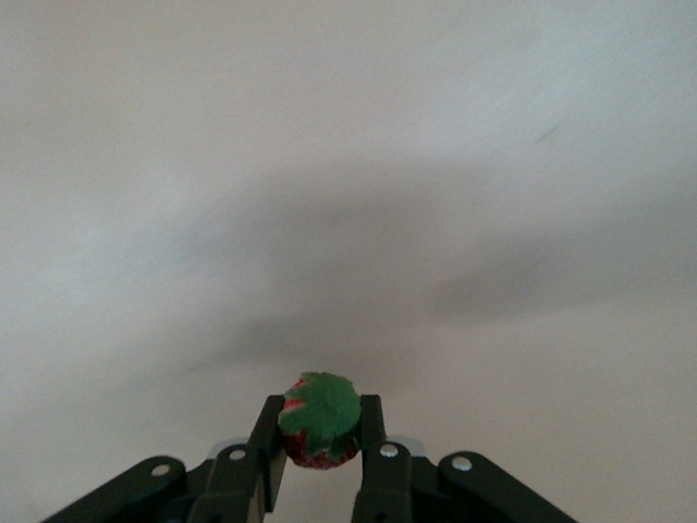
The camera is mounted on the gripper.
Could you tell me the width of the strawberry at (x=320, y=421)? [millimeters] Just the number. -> 27
